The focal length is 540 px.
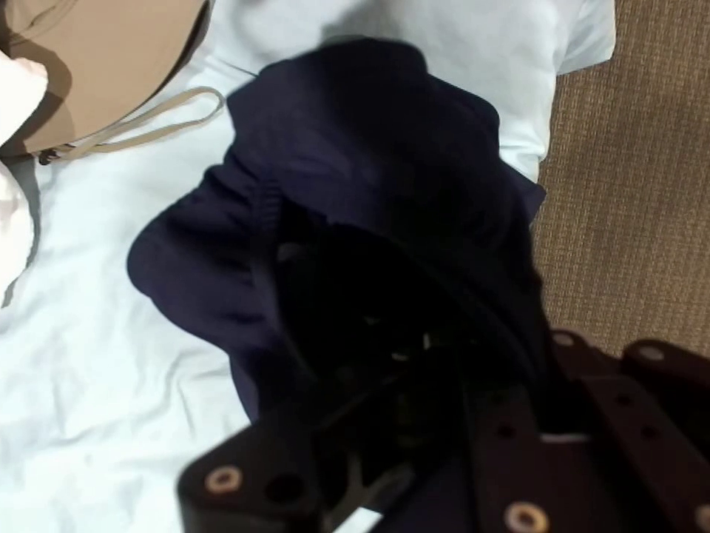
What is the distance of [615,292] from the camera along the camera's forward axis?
1397 millimetres

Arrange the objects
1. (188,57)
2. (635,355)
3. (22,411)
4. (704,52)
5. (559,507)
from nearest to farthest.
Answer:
(559,507) < (635,355) < (188,57) < (22,411) < (704,52)

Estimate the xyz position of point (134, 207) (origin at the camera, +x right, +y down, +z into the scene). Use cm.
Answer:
(-17.8, -4.8, 45.6)

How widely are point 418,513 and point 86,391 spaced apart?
1.584 feet

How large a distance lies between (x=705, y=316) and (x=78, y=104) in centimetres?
155.8

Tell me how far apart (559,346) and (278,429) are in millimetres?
67

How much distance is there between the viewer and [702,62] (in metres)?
1.252

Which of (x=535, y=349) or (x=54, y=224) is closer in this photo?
(x=535, y=349)

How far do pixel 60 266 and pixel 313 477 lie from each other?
443 millimetres

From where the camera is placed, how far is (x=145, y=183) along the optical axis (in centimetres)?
45.2

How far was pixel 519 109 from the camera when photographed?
466 millimetres

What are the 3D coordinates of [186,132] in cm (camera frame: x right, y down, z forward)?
(-13.3, -10.7, 44.2)

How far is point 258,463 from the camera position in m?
0.089

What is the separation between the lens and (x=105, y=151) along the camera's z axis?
44.4 centimetres

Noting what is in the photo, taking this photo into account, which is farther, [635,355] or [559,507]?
[635,355]

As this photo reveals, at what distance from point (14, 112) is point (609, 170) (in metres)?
1.277

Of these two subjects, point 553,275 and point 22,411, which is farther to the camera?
point 553,275

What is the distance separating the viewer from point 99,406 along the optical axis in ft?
1.628

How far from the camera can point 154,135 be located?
441mm

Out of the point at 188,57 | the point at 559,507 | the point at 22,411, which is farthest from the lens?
the point at 22,411

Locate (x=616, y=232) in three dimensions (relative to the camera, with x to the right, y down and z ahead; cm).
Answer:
(67.4, -8.9, 135.4)

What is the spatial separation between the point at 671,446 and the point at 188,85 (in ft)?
1.406

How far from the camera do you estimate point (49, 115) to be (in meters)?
0.434
